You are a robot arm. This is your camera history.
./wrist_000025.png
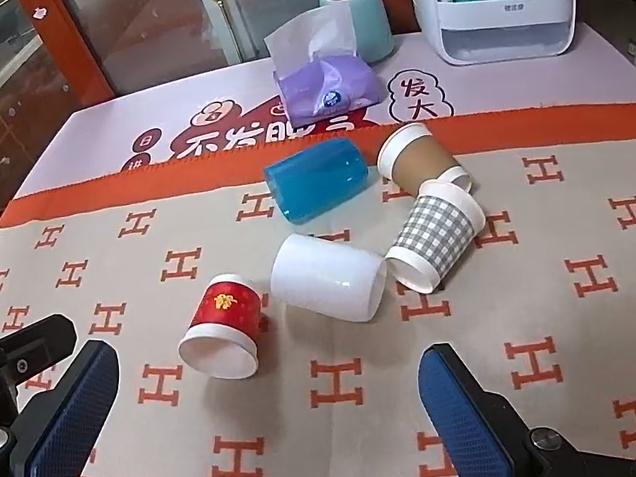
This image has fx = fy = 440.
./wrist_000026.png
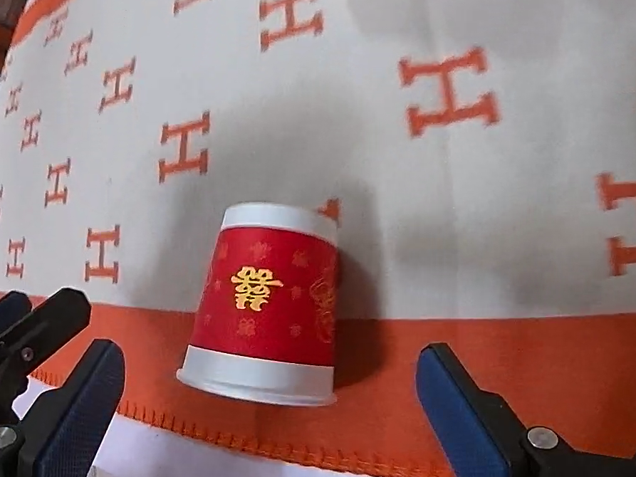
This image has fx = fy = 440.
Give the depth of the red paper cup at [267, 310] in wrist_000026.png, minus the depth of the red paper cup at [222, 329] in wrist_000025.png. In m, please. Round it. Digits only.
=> -0.19
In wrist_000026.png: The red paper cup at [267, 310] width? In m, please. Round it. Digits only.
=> 0.06
